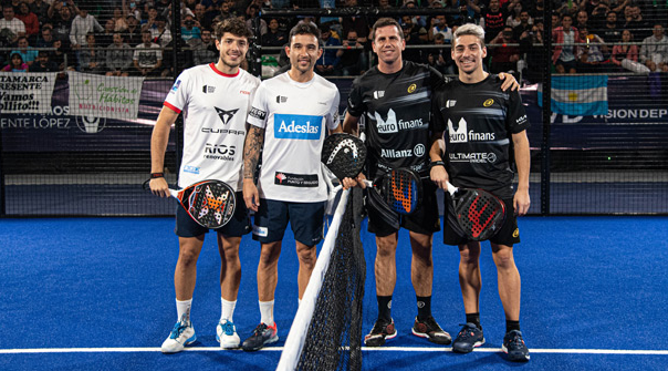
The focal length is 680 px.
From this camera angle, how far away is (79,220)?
9.02m

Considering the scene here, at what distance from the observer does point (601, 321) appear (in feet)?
15.9

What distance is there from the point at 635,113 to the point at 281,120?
755 centimetres

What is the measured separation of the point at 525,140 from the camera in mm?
4205

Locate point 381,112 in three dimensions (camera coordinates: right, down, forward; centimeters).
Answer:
(31, -48, 447)

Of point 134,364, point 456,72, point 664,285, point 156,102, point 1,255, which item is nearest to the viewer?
point 134,364

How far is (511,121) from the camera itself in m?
4.18

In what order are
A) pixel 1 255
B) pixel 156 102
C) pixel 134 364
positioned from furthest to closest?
pixel 156 102 → pixel 1 255 → pixel 134 364

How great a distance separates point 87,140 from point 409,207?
7.30 m

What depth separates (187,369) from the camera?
13.3 feet

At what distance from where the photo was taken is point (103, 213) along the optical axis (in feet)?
30.8

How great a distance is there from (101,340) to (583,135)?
798 cm

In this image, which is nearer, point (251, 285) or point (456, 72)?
point (251, 285)

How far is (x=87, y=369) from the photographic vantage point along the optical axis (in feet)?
13.1

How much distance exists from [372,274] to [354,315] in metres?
2.15

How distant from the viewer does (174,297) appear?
5.50 metres

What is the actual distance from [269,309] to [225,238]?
21.7 inches

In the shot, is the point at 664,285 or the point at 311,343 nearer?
the point at 311,343

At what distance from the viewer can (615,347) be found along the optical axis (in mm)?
4320

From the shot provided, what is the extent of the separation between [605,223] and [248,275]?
4.86 meters

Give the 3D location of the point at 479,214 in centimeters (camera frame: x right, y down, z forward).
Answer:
(87, 17, 410)

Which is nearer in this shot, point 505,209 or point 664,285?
point 505,209

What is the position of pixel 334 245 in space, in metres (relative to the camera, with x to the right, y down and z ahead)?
(0.00, 0.30, 3.45)
